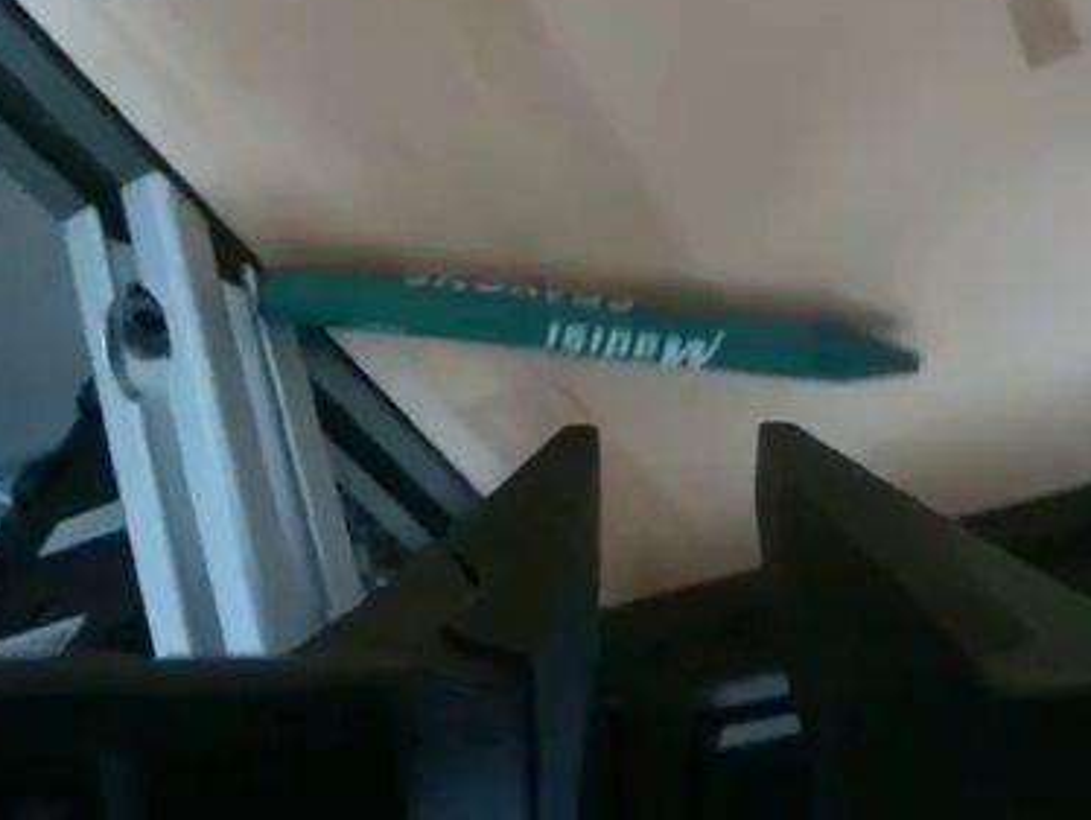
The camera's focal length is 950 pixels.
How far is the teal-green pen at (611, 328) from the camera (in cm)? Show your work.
True span ≈ 9.0 cm
Edge pixels: (260, 285), (918, 366)
Apparent span = √((918 − 260)² + (366 − 285)²) = 663 px
Distance = focal length × true span / apparent span = 950 × 9.0 / 663 = 12.9 cm
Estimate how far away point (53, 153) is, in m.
0.12
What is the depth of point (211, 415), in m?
0.11
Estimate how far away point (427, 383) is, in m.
0.14
